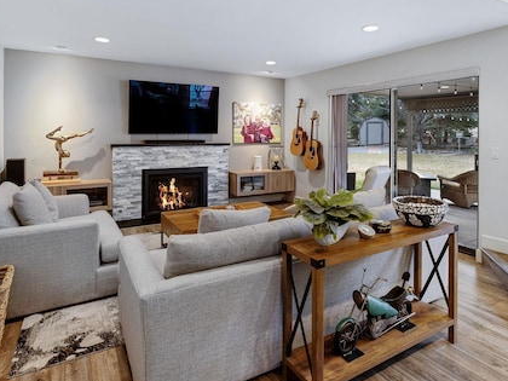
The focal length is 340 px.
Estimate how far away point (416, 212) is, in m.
2.145
